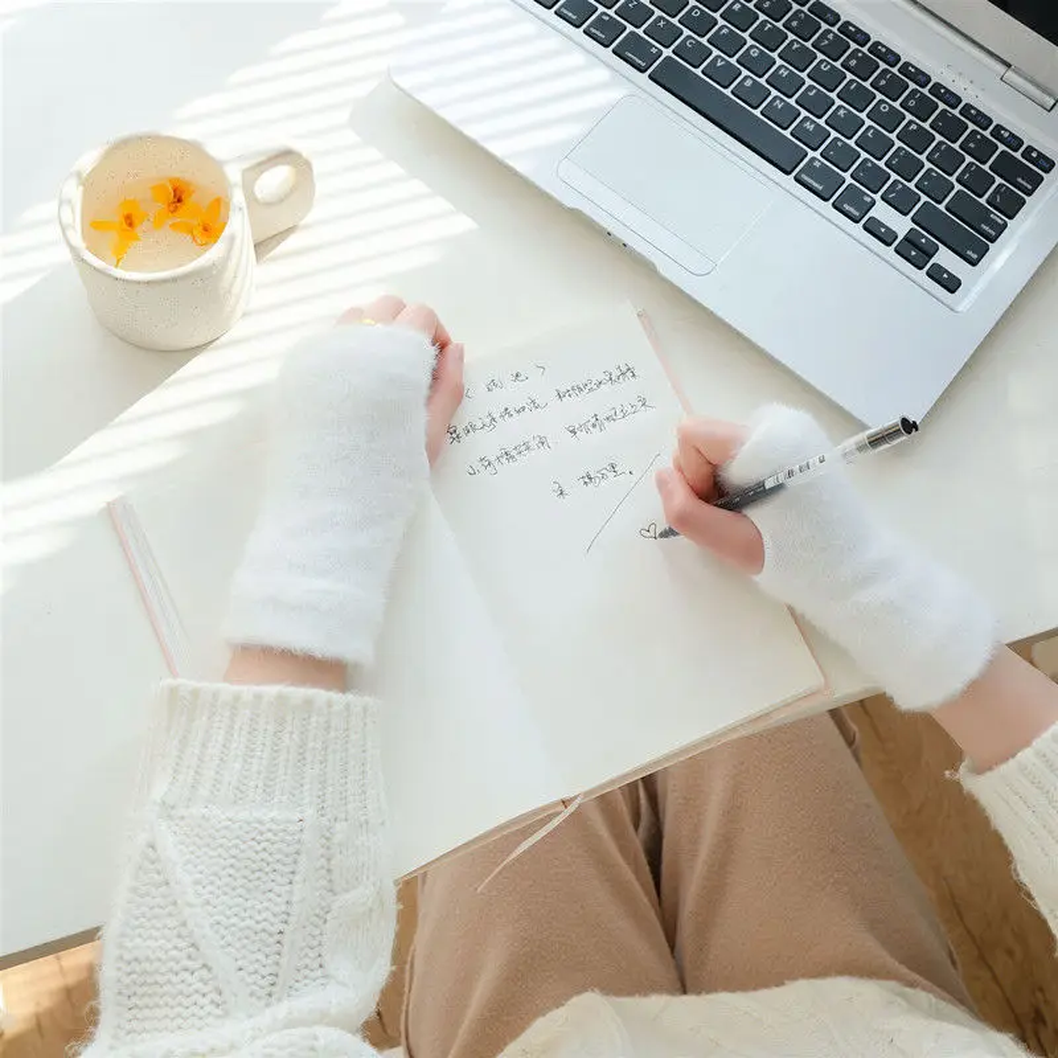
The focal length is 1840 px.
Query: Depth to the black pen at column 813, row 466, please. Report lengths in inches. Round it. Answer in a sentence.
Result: Along the camera's viewing axis, the black pen at column 813, row 466 is 32 inches out.
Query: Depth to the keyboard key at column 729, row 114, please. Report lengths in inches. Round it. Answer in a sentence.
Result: Along the camera's viewing axis, the keyboard key at column 729, row 114 is 36 inches out.
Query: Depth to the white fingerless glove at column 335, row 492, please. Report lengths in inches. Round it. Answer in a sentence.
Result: Along the camera's viewing axis, the white fingerless glove at column 335, row 492 is 33 inches out.
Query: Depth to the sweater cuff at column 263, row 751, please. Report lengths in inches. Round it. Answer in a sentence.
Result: Along the camera's viewing axis, the sweater cuff at column 263, row 751 is 32 inches out.
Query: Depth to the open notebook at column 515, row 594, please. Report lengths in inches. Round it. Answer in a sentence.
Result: Along the camera's viewing axis, the open notebook at column 515, row 594 is 33 inches out.
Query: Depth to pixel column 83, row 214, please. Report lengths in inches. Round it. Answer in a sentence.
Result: Along the camera's viewing axis, pixel column 83, row 214 is 33 inches out.
